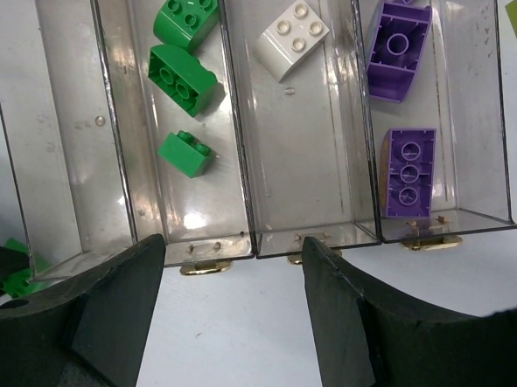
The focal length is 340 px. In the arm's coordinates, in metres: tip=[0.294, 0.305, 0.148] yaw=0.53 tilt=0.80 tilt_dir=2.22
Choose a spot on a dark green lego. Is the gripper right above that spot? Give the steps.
Dark green lego: pixel (181, 148)
Spot straight below the gripper: (251, 220)
Gap right in the image ≈ -0.052 m
Gap up in the image ≈ 0.047 m
Image right, in the arm's axes = (cos(yaw), sin(yaw)) = (cos(0.53), sin(0.53)) = (0.863, 0.506)
Image up, in the arm's axes = (-sin(yaw), cos(yaw)) = (-0.506, 0.863)
Move = gap right × image right + gap up × image up = -0.052 × (0.863, 0.506) + 0.047 × (-0.506, 0.863) = (-0.069, 0.014) m
Goal = tip + move = (0.294, 0.305) + (-0.069, 0.014) = (0.225, 0.319) m
Distance to move = √((-0.069)² + 0.014²) = 0.070 m
Lined up (within 0.02 m)? 0.070 ≥ 0.02, so no
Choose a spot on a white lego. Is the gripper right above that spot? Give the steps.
White lego: pixel (298, 31)
Spot straight below the gripper: (251, 220)
Gap right in the image ≈ 0.030 m
Gap up in the image ≈ 0.131 m
Image right, in the arm's axes = (cos(yaw), sin(yaw)) = (cos(0.53), sin(0.53)) = (0.863, 0.506)
Image up, in the arm's axes = (-sin(yaw), cos(yaw)) = (-0.506, 0.863)
Move = gap right × image right + gap up × image up = 0.030 × (0.863, 0.506) + 0.131 × (-0.506, 0.863) = (-0.040, 0.128) m
Goal = tip + move = (0.294, 0.305) + (-0.040, 0.128) = (0.254, 0.433) m
Distance to move = √((-0.040)² + 0.128²) = 0.134 m
Lined up (within 0.02 m)? 0.134 ≥ 0.02, so no
